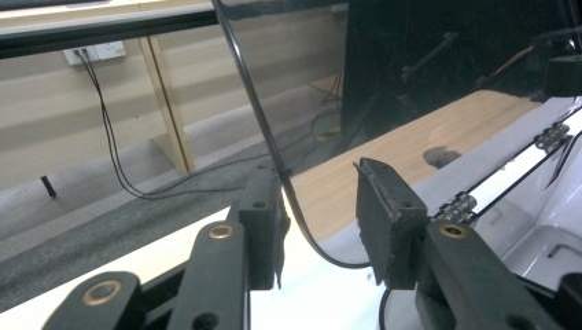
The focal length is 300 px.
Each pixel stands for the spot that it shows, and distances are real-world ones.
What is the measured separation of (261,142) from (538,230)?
4.950 ft

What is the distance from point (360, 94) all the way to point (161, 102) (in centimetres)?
121.7

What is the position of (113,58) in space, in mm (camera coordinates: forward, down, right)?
(1010, -365, -609)

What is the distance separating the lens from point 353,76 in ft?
0.447

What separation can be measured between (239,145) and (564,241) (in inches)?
60.16

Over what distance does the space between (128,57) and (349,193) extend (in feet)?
3.827

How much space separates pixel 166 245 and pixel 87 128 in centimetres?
102.4

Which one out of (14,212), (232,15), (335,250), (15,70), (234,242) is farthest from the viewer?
(14,212)

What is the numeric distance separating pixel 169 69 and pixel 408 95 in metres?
1.193

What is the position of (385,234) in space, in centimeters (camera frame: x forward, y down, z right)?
(7.9, 1.8, 2.5)

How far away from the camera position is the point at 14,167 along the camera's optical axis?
989mm

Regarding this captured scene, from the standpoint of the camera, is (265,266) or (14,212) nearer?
(265,266)

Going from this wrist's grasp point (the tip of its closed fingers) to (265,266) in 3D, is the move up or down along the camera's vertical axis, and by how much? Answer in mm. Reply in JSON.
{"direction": "down", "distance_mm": 19}

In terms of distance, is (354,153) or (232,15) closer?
(232,15)

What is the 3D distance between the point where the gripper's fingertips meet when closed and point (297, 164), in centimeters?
1.2

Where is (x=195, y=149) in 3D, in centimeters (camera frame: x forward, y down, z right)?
(161.3, -8.8, -51.9)

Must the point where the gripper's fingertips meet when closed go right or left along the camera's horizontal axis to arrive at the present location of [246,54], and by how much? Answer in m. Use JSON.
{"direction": "left", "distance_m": 0.024}

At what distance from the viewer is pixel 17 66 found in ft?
2.874

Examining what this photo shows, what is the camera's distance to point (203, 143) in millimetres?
1653

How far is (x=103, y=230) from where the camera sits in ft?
3.851

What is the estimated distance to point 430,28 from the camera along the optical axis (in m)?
0.171

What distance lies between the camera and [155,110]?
1200 millimetres

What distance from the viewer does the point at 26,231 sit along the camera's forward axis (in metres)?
1.188

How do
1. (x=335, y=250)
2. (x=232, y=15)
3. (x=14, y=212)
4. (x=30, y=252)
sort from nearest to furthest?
(x=232, y=15) < (x=335, y=250) < (x=30, y=252) < (x=14, y=212)

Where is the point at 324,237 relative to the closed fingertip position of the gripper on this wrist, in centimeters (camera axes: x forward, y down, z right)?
(-0.1, 1.9, 0.3)

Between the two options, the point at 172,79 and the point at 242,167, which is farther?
the point at 242,167

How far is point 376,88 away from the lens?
14.6 centimetres
